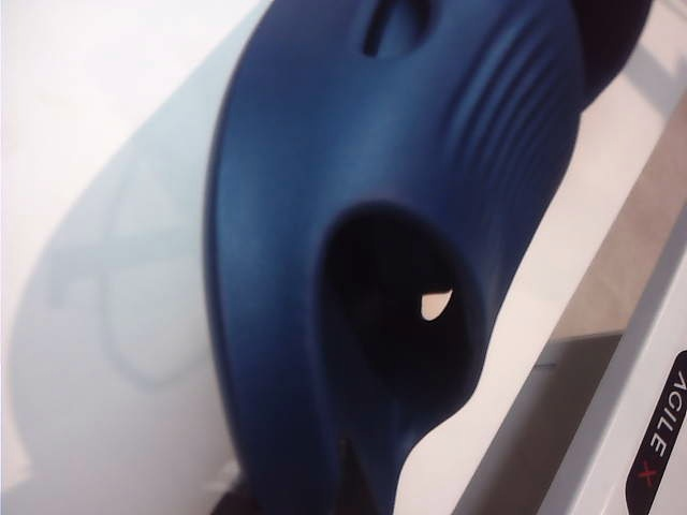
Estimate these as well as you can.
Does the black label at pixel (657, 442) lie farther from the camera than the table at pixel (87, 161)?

yes

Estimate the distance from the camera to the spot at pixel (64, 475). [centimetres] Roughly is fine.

18 centimetres

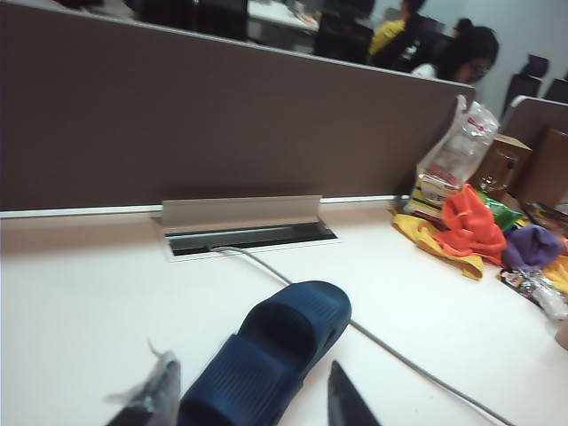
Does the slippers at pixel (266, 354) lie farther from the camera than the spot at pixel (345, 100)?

no

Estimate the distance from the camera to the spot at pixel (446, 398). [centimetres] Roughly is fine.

61 centimetres

